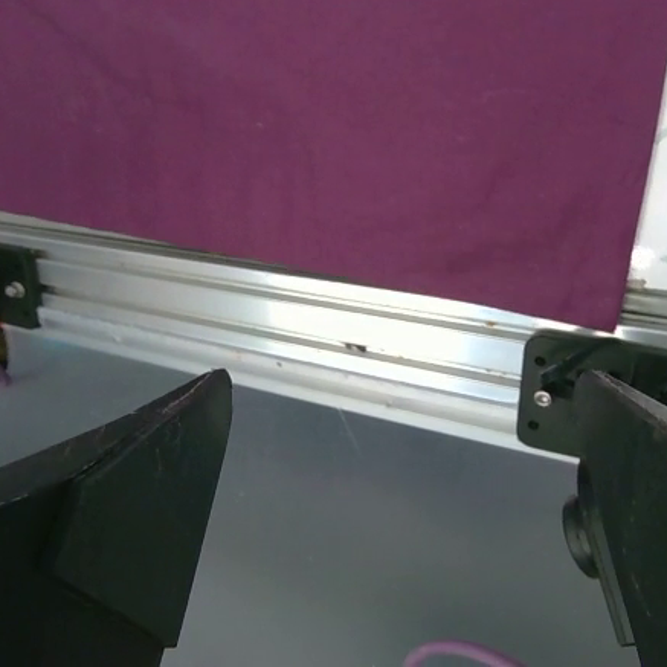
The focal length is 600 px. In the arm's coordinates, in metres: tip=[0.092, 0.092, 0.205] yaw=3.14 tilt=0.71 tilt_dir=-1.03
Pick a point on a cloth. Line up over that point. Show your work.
Cloth: pixel (418, 113)
Going straight down, the gripper lands at: (556, 250)
Offset right in the image ≈ -0.079 m
Offset up in the image ≈ 0.071 m
Image right, in the arm's axes = (cos(yaw), sin(yaw)) = (cos(3.14), sin(3.14)) = (-1.000, 0.002)
Image up, in the arm's axes = (-sin(yaw), cos(yaw)) = (-0.002, -1.000)
Move = offset right × image right + offset up × image up = -0.079 × (-1.000, 0.002) + 0.071 × (-0.002, -1.000) = (0.079, -0.071) m
Goal = tip + move = (0.092, 0.092) + (0.079, -0.071) = (0.171, 0.021) m
Length of the move = √(0.079² + (-0.071)²) = 0.106 m
Lined up before moving (within 0.02 m)? 0.106 ≥ 0.02, so no
